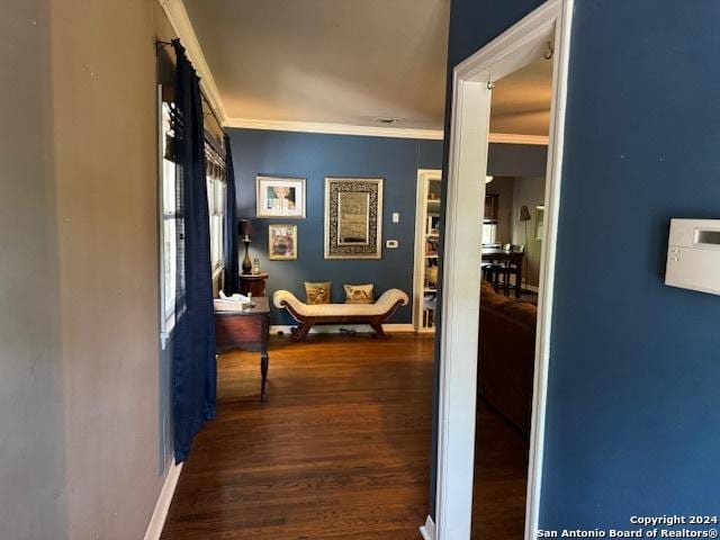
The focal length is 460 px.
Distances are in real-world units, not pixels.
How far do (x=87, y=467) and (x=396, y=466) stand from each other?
1881 mm

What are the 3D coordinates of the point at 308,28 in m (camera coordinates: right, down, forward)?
(-0.30, -1.40, 2.68)

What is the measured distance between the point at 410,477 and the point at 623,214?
6.93 ft

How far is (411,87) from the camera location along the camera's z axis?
381cm

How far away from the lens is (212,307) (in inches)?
109

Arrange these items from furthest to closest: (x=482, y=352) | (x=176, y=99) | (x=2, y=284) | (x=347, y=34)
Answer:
1. (x=482, y=352)
2. (x=347, y=34)
3. (x=176, y=99)
4. (x=2, y=284)

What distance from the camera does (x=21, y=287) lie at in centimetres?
91

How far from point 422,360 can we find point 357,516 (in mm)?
2657

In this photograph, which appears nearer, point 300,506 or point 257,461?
point 300,506

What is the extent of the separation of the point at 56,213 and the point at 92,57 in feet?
1.74

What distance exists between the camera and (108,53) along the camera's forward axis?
1451mm

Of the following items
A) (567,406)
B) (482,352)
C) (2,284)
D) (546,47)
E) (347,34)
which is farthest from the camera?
(482,352)

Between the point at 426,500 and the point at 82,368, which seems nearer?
the point at 82,368

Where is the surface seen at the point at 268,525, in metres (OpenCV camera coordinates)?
(-0.44, 1.23, 2.21)

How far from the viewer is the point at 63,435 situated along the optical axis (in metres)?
1.12

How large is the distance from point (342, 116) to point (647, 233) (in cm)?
448

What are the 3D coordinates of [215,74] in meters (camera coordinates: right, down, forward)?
(-1.14, -1.54, 3.64)

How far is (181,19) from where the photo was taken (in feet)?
8.34

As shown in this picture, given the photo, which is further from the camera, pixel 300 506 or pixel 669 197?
pixel 300 506

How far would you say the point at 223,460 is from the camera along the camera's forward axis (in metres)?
2.79

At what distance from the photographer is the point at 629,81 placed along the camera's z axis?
3.29ft

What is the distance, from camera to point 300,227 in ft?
18.9

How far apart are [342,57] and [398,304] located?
10.2ft
